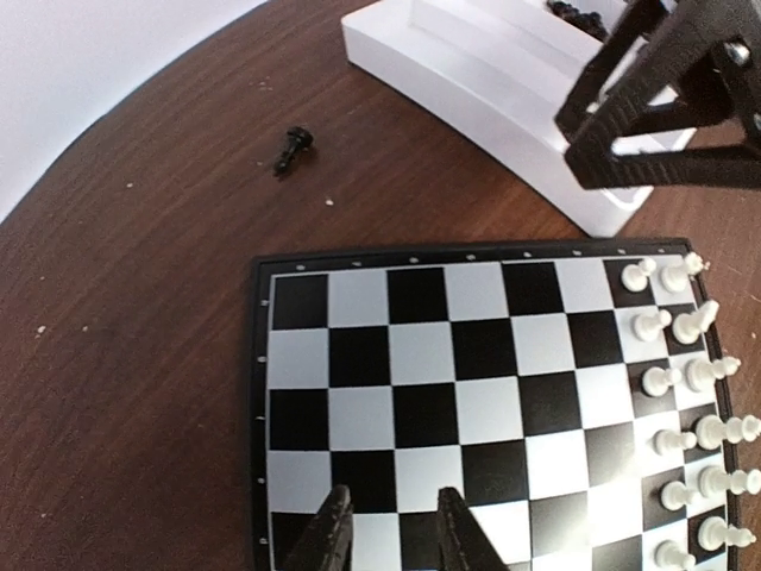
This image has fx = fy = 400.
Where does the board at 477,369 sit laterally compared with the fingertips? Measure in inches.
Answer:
1.6 to the right
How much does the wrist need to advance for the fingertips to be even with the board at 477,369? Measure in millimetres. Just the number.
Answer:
101
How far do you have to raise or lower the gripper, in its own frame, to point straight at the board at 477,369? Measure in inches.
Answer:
1.1 down
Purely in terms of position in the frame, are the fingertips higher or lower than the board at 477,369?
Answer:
lower
